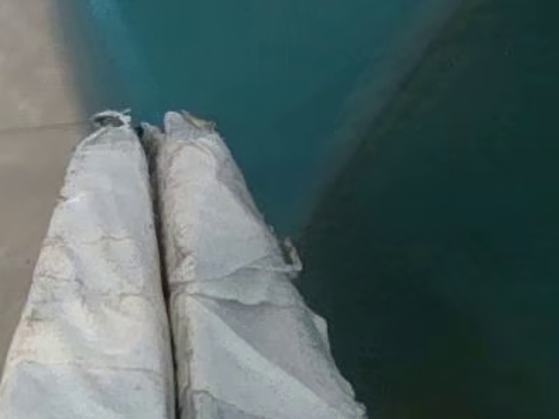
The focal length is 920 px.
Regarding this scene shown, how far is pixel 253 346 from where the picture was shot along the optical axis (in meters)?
0.093

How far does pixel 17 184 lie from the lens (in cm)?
116.7

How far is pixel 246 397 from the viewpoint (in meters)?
0.087

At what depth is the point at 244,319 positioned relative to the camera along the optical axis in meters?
0.096

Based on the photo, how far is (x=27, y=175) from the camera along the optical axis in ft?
3.865
